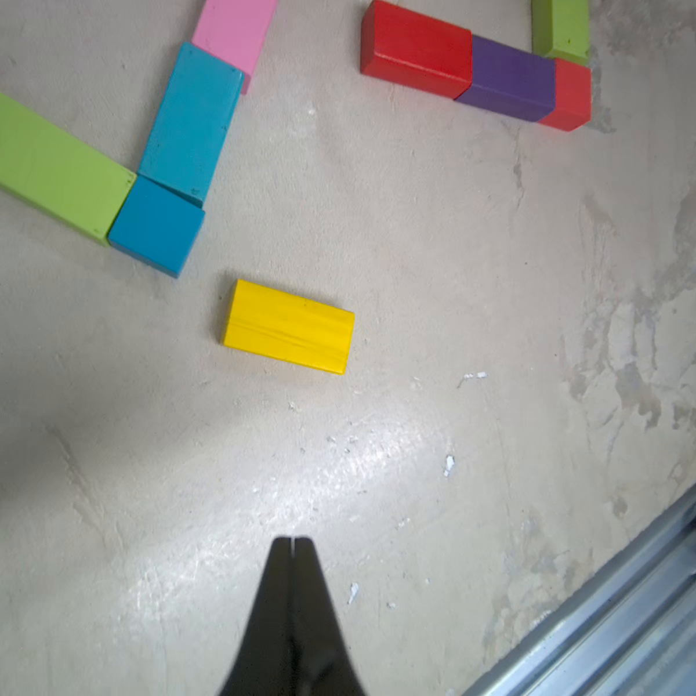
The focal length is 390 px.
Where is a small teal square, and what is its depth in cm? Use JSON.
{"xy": [155, 226], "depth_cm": 16.0}
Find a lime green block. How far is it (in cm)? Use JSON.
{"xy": [42, 163], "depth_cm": 14.9}
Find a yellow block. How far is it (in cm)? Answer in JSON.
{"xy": [287, 325], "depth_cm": 17.7}
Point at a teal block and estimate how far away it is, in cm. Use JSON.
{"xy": [192, 119], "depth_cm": 16.8}
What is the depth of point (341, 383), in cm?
19.7
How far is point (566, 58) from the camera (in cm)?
23.9
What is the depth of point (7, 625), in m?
0.152
